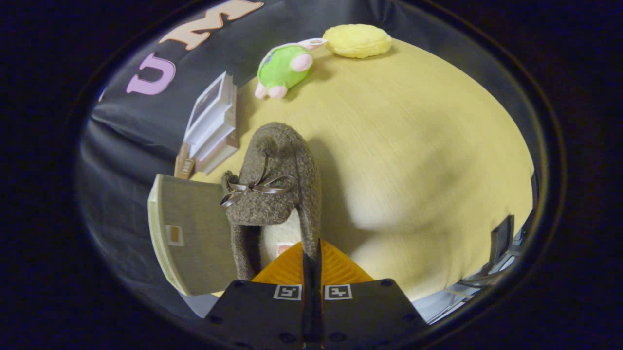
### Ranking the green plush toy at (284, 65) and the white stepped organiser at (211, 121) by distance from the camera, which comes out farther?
The white stepped organiser

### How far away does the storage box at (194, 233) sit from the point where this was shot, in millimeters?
218 mm

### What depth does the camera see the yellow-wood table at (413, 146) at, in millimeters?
201 mm

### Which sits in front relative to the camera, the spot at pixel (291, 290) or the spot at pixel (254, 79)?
The spot at pixel (291, 290)

